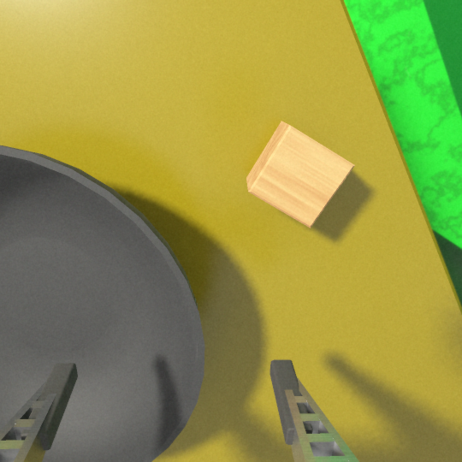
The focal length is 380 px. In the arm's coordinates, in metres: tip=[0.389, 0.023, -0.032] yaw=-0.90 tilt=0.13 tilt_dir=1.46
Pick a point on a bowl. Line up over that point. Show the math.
Bowl: at (38, 303)
Spot straight below the gripper: (184, 325)
Offset right in the picture: about -0.082 m
Offset up in the picture: about -0.004 m
Picture right, in the arm's axes = (cos(yaw), sin(yaw)) = (cos(-0.90), sin(-0.90)) = (0.622, -0.783)
Picture up, in the arm's axes = (-sin(yaw), cos(yaw)) = (0.783, 0.622)
Move = offset right * picture right + offset up * picture up = -0.082 * (0.622, -0.783) + (-0.004) * (0.783, 0.622) = (-0.054, 0.062) m
New position = tip + move = (0.389, 0.023) + (-0.054, 0.062) = (0.335, 0.085) m
Length of the move = sqrt((-0.054)^2 + 0.062^2) = 0.082 m
Lined up before moving (within 0.02 m)? 0.082 >= 0.02, so no
